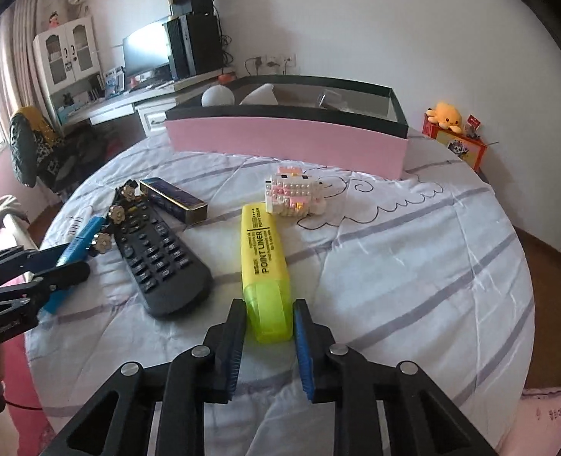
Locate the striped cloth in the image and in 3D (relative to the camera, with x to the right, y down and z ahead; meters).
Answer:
[406,276], at (0.078, 0.028, 0.128)

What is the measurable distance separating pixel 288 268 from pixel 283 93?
1.236 feet

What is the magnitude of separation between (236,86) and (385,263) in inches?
15.55

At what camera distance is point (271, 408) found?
8.1 cm

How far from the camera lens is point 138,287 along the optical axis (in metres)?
0.116

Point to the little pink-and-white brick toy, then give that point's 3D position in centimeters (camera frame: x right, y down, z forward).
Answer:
(295, 196), at (1.0, -2.2, 16.3)

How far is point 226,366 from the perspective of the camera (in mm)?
67

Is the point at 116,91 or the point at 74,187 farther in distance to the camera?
the point at 116,91

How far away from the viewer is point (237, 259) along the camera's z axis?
145mm

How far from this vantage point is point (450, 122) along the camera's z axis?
0.791 metres

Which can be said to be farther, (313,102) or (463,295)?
(313,102)

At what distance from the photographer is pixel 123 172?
0.249m

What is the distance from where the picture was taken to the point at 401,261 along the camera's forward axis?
136 millimetres

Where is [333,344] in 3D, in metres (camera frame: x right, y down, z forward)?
(0.020, 0.042, 0.077)

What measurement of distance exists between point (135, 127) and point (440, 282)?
7.795 ft

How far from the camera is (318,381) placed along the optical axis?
63mm

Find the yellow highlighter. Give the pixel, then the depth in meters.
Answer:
(264, 269), 0.121 meters

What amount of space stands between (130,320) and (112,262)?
0.192 ft

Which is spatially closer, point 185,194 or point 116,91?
point 185,194

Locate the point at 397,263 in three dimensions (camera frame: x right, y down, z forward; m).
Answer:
(0.074, 0.021, 0.136)
